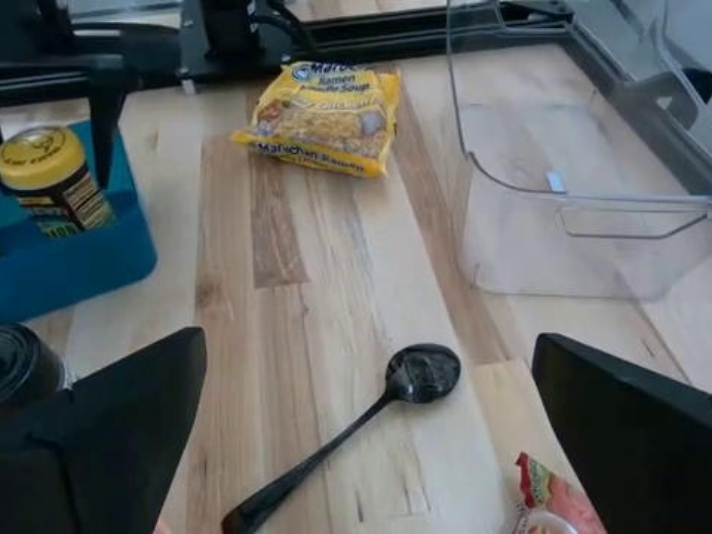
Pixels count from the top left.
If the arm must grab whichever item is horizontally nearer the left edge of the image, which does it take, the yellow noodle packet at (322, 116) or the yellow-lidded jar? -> The yellow-lidded jar.
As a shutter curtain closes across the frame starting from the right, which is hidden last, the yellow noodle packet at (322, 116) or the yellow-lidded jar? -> The yellow-lidded jar.
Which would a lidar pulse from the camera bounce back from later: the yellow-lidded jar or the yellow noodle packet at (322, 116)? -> The yellow noodle packet.
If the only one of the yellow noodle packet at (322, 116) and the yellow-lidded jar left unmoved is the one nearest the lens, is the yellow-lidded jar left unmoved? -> Yes.
